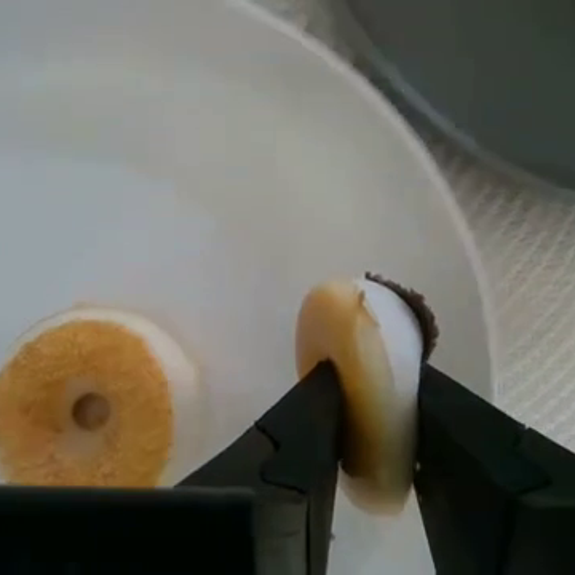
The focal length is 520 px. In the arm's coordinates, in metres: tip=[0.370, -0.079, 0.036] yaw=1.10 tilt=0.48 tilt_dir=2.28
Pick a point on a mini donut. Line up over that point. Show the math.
Mini donut: pixel (87, 417)
Where the gripper would land: (320, 375)
Offset right in the picture: about -0.055 m
Offset up in the picture: about -0.007 m
Picture right, in the arm's axes = (cos(yaw), sin(yaw)) = (cos(1.10), sin(1.10)) = (0.454, 0.891)
Picture up, in the arm's axes = (-sin(yaw), cos(yaw)) = (-0.891, 0.454)
Move = offset right * picture right + offset up * picture up = -0.055 * (0.454, 0.891) + (-0.007) * (-0.891, 0.454) = (-0.019, -0.052) m
Target = tip + move = (0.370, -0.079) + (-0.019, -0.052) = (0.351, -0.131) m
Distance to move = sqrt((-0.019)^2 + (-0.052)^2) = 0.055 m
Lined up already (within 0.02 m)? 0.055 >= 0.02, so no
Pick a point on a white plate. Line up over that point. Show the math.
White plate: pixel (126, 152)
Where the gripper would land: (320, 375)
Offset right in the picture: about -0.052 m
Offset up in the picture: about 0.059 m
Picture right, in the arm's axes = (cos(yaw), sin(yaw)) = (cos(1.10), sin(1.10)) = (0.454, 0.891)
Picture up, in the arm's axes = (-sin(yaw), cos(yaw)) = (-0.891, 0.454)
Move = offset right * picture right + offset up * picture up = -0.052 * (0.454, 0.891) + 0.059 * (-0.891, 0.454) = (-0.076, -0.020) m
Target = tip + move = (0.370, -0.079) + (-0.076, -0.020) = (0.294, -0.099) m
Distance to move = sqrt((-0.076)^2 + (-0.020)^2) = 0.079 m
Lined up already (within 0.02 m)? 0.079 >= 0.02, so no
